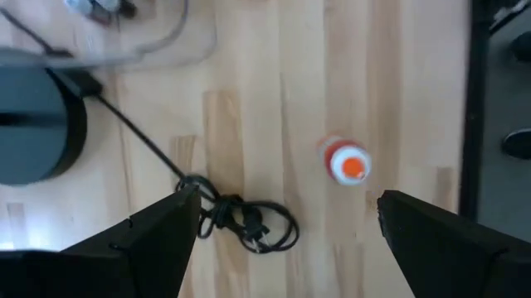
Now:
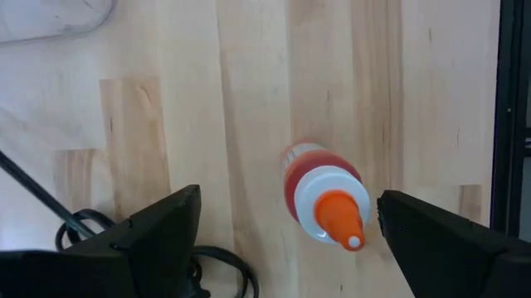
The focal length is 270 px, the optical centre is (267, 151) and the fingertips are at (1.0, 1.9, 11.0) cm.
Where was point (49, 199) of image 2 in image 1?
[171, 164]
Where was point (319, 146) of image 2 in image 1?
[344, 138]
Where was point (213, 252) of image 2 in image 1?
[271, 204]
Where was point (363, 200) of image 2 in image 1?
[369, 167]
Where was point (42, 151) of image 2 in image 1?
[164, 135]
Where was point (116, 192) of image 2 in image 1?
[207, 164]
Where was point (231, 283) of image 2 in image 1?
[280, 227]
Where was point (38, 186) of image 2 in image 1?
[165, 156]
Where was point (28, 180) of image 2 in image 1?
[159, 152]
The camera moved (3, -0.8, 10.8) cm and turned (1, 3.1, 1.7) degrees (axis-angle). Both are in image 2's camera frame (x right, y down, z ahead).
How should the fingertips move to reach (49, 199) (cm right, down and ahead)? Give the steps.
Same point in image 1: (171, 164)
Lens distortion: small
With the camera's turn undone = (171, 164) rotated by (-1, -3.1, -1.7) degrees = (155, 172)
Disparity in x = 155 - 49 = 106 px
Pixels from centre = 155 - 267 = -112 px
Depth = (focal length · move right - pixels from centre · move ahead) / disparity = (270 · 3 - (-112) · 10.8) / 106 = (810 - (-1209.6)) / 106 = 2019.6 / 106 = 19.1 cm
Right of the camera ≈ -15.7 cm
Down from the camera ≈ 3.4 cm
From the fingertips = (right, down, depth) - fingertips = (-15.7, 3.4, 19.1) - (1.0, 1.9, 11.0) = (-16.7, 1.5, 8.1) cm
Would the fingertips close on that exact spot? no
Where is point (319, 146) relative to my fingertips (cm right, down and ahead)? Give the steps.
Same point in image 1: (344, 138)
Lens distortion: small
With the camera's turn undone = (344, 138) rotated by (-1, -3.1, -1.7) degrees = (328, 141)
Disparity in x = 328 - 319 = 9 px, too small to triangulate
Estimated depth ≈ 18.3 cm
Right of the camera = (x - centre x) · depth / focal length = (319 - 267) · 18.3 / 270 = 3.5 cm
Down from the camera = (y - centre y) · depth / focal length = (146 - 151) · 18.3 / 270 = -0.3 cm
From the fingertips = (right, down, depth) - fingertips = (3.5, -0.3, 18.3) - (1.0, 1.9, 11.0) = (2.5, -2.2, 7.3) cm
Would the fingertips close on that exact spot? no
